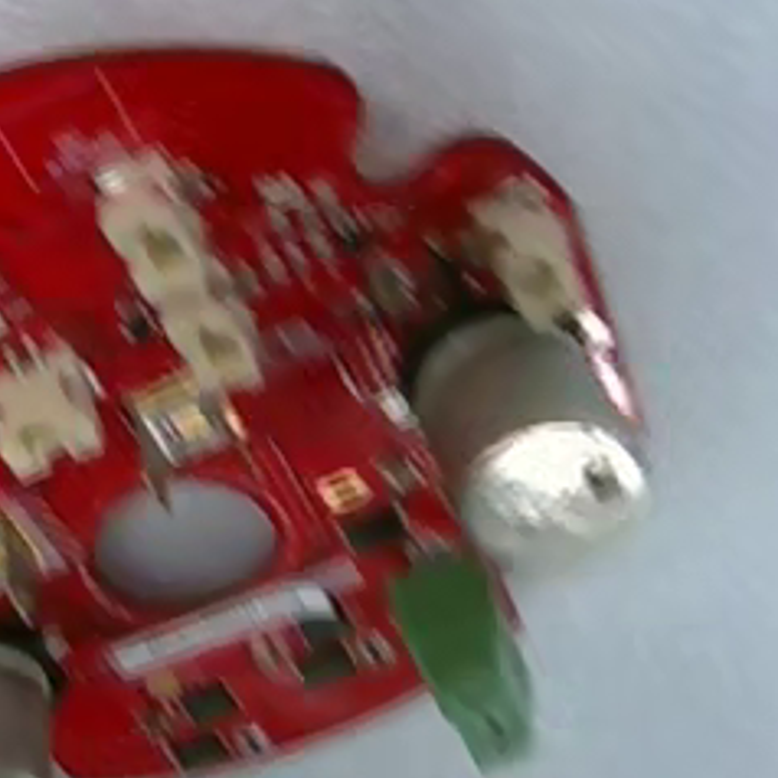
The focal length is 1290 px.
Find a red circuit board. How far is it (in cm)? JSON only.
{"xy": [331, 286], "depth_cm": 10.9}
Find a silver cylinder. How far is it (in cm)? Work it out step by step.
Position in the image: (527, 446)
Edges: (477, 321), (581, 547)
Apparent size = sqrt((581 - 477)^2 + (547 - 321)^2) = 249 px
Actual size: about 2.1 cm
Depth = focal length * actual size / apparent size = 1290 * 2.1 / 249 = 10.9 cm
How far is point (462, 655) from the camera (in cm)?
12.7
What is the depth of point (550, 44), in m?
0.115
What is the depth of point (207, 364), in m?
0.107
